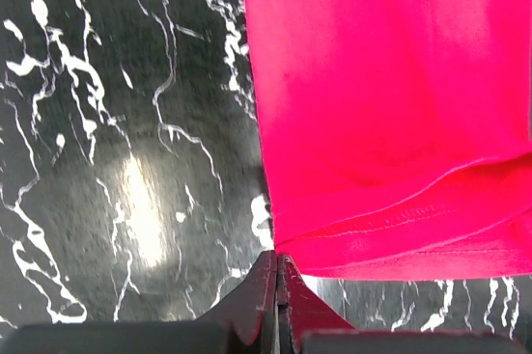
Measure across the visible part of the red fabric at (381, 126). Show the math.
Actual size ≈ 17.2 cm
Endpoints: (260, 136), (528, 116)
Size in the image = √((528 - 260)² + (136 - 116)²) = 269 px
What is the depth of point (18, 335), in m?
0.03
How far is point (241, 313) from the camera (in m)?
0.09
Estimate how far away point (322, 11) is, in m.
0.22
